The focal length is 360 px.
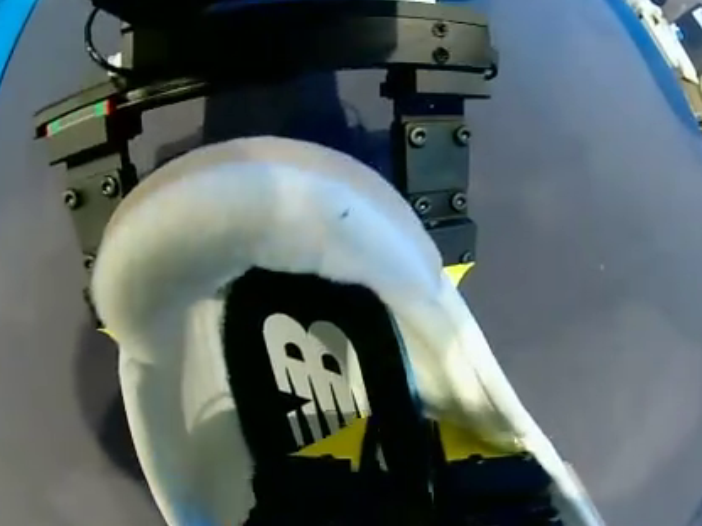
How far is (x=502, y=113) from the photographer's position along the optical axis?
0.591ft

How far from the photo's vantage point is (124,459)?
12.9 centimetres

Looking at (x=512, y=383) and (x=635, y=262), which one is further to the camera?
(x=635, y=262)

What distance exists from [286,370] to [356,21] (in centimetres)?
10.0

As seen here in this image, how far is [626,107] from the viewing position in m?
0.201

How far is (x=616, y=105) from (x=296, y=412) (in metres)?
0.294

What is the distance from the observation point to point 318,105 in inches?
6.58

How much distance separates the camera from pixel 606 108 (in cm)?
19.6

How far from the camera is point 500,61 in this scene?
7.40 inches

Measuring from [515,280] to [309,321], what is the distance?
0.358 feet

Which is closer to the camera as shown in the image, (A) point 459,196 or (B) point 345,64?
(B) point 345,64

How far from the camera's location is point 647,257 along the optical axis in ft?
0.588

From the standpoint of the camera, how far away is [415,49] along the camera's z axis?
76 millimetres

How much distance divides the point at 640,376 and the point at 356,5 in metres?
0.247

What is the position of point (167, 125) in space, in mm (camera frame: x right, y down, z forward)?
(-96, -71, 157)

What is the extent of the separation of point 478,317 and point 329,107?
127 mm

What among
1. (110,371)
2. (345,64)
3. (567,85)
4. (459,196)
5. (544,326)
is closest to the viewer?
(345,64)

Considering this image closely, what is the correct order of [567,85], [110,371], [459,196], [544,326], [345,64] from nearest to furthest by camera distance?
[345,64] → [459,196] → [110,371] → [544,326] → [567,85]

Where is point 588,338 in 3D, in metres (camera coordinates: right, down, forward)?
(0.131, 0.041, 0.164)

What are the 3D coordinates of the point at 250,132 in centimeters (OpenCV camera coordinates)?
(-5.0, -6.3, 16.1)

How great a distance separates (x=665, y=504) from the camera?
15.1cm

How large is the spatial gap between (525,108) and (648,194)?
0.385 ft

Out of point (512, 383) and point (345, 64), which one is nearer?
point (345, 64)
